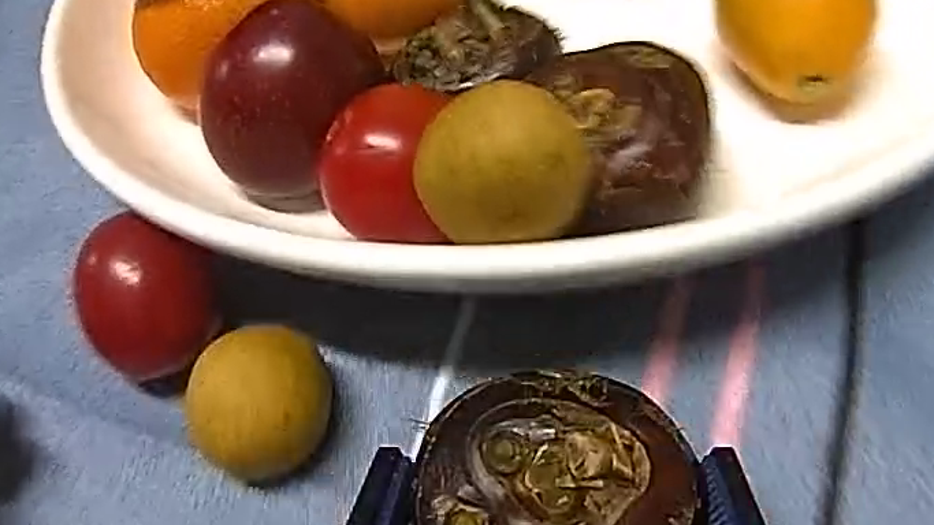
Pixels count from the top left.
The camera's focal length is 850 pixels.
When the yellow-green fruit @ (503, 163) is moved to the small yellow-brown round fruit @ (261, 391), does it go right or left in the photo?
left
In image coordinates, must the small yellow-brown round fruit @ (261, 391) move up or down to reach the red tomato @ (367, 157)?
up
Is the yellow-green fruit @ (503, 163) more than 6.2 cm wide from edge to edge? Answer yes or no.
no
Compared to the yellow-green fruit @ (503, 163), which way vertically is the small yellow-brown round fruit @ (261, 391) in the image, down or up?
down
